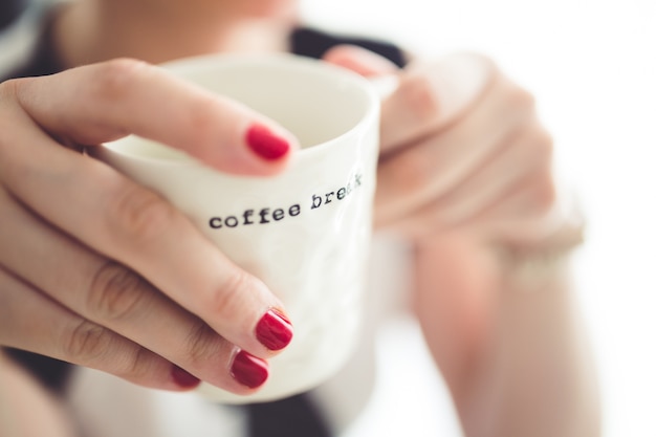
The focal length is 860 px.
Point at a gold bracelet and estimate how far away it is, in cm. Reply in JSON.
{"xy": [546, 249], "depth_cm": 39.0}
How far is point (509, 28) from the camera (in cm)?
38.4
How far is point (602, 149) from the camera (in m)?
0.408
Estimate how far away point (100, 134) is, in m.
0.226
